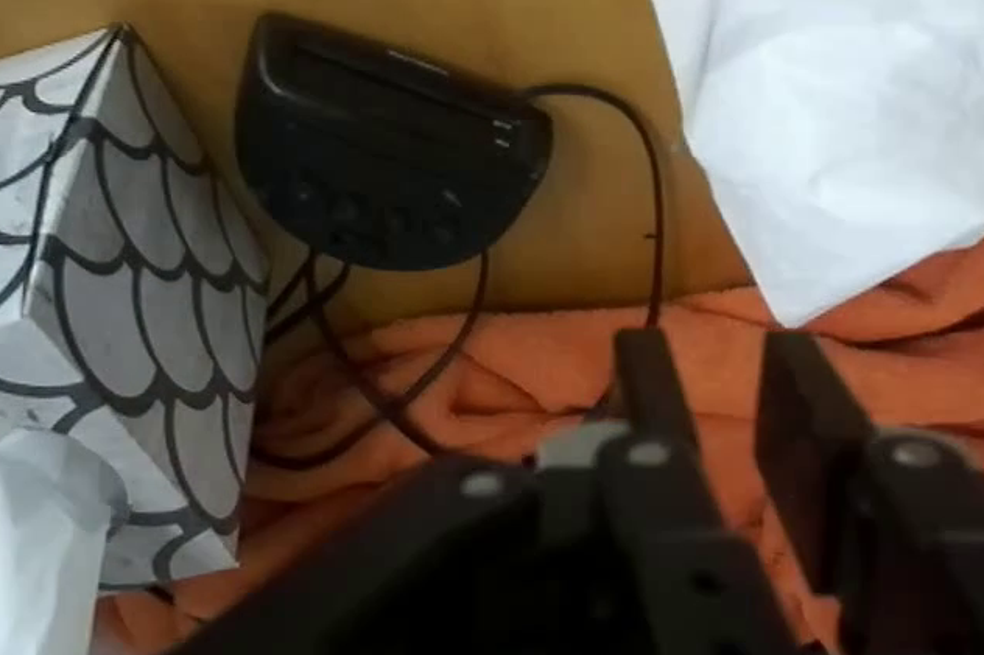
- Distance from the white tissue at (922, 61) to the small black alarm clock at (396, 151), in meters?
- about 0.169 m
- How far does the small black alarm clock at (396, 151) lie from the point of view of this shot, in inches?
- about 13.6 in
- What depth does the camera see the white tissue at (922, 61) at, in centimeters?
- about 36.3 cm
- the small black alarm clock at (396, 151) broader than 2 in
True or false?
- true
